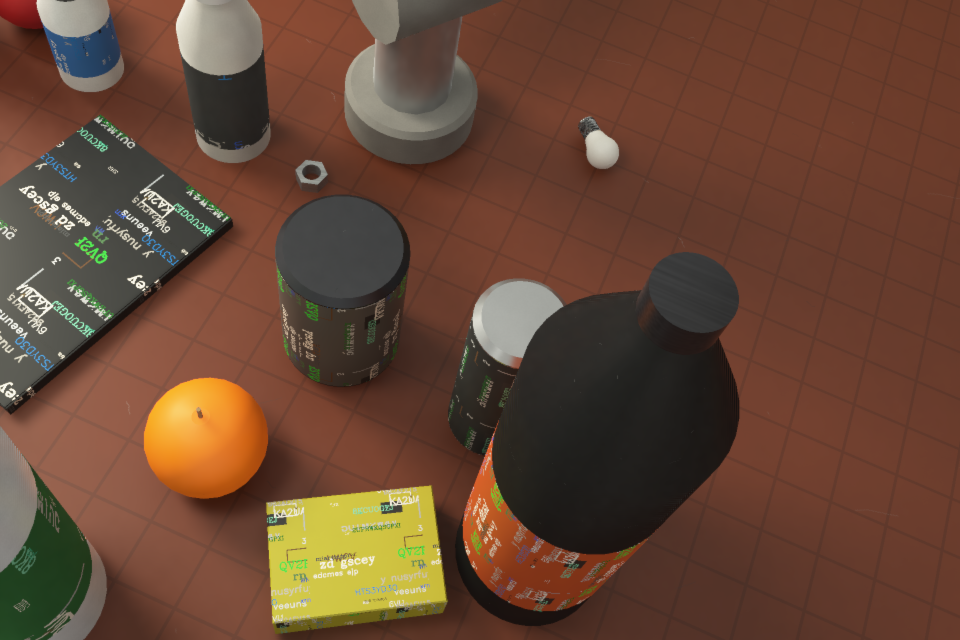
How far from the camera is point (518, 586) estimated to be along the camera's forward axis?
0.51 metres

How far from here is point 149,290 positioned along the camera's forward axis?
2.083ft

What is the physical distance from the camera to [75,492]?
57.6cm

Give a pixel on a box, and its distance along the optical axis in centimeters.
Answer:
(354, 559), 54.9 centimeters

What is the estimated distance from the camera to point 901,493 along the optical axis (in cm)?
64.4

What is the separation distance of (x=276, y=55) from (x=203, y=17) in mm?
159

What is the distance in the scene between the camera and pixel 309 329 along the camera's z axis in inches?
22.23

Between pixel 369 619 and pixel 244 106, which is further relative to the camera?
pixel 244 106

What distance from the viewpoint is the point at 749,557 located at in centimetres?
61.1

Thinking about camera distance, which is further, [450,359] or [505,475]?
[450,359]

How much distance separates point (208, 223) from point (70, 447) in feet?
0.55

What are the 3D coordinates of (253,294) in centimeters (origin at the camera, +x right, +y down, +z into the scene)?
(-14.7, -1.7, 65.1)

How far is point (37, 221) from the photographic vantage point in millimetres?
645

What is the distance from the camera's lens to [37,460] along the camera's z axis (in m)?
0.58

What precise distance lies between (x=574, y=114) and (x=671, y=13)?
144 millimetres

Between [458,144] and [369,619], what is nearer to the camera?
[369,619]

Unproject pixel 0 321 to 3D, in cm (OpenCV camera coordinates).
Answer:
(-29.2, 0.1, 60.9)

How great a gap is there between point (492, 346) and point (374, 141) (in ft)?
0.82

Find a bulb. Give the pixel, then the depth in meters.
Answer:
(598, 144), 0.719 meters
